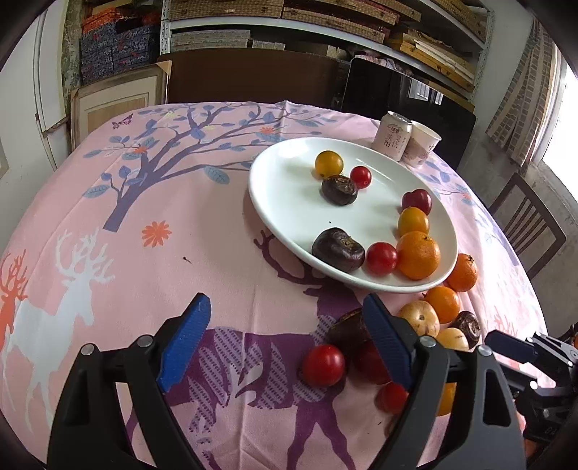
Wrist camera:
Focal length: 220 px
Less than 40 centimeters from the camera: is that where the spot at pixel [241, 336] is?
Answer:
Yes.
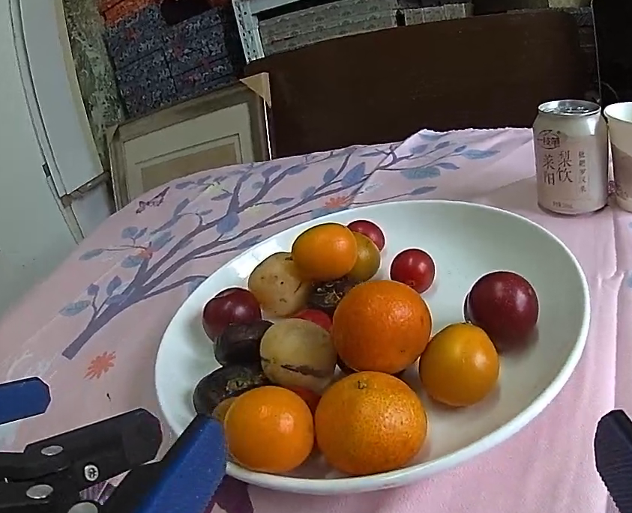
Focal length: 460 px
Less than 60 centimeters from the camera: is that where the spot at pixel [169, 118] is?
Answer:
No.
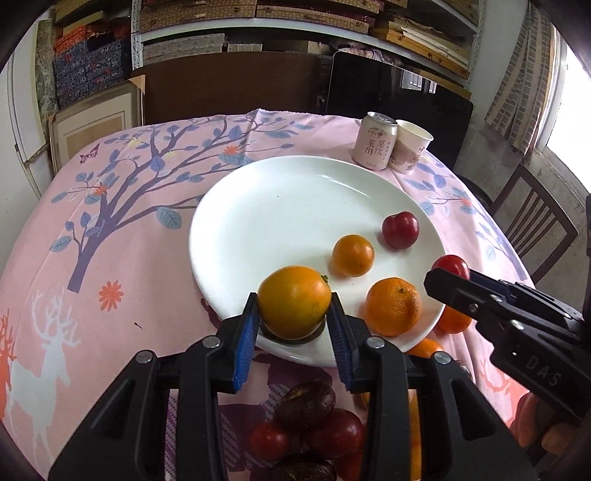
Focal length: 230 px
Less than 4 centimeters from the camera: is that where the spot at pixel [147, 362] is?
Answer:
No.
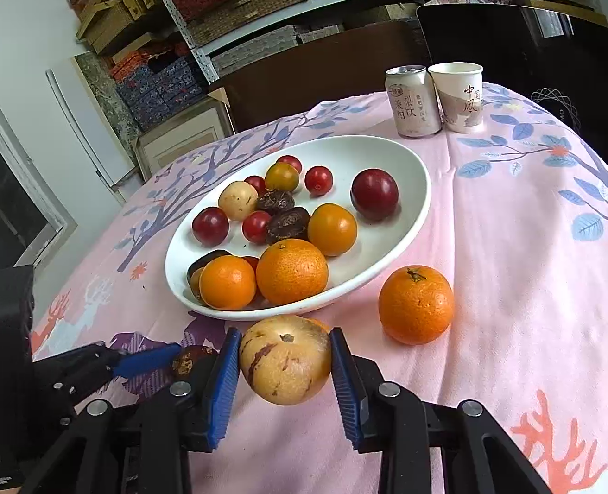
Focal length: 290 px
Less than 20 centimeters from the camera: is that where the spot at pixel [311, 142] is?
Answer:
No.
